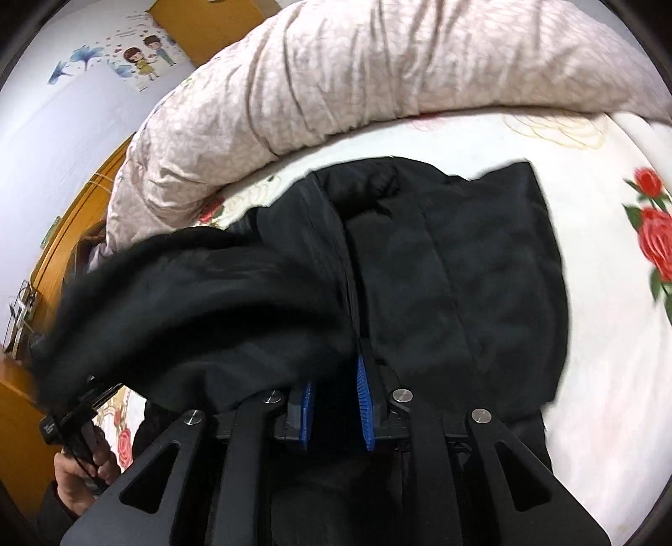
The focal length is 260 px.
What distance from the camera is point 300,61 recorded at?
1.099 ft

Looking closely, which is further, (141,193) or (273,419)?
(141,193)

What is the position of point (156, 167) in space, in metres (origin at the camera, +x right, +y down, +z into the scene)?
(-0.428, -0.271, 0.465)

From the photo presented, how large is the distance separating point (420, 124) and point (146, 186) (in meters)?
0.641

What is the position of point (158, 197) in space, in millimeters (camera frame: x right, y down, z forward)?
(-430, -203, 502)

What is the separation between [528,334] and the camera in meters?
0.111

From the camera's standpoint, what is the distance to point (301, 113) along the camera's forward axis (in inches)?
15.88

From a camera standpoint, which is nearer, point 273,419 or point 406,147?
point 273,419

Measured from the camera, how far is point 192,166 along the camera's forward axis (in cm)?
46.1

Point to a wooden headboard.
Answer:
[72, 235]

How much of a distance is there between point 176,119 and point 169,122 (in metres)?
0.022

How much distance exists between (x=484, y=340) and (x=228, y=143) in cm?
52.9

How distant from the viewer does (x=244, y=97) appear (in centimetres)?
37.5

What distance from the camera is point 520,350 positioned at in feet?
0.360

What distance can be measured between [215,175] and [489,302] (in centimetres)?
56.5

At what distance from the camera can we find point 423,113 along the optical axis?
356 mm

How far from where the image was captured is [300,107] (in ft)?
1.303

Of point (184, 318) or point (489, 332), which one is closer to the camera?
point (184, 318)
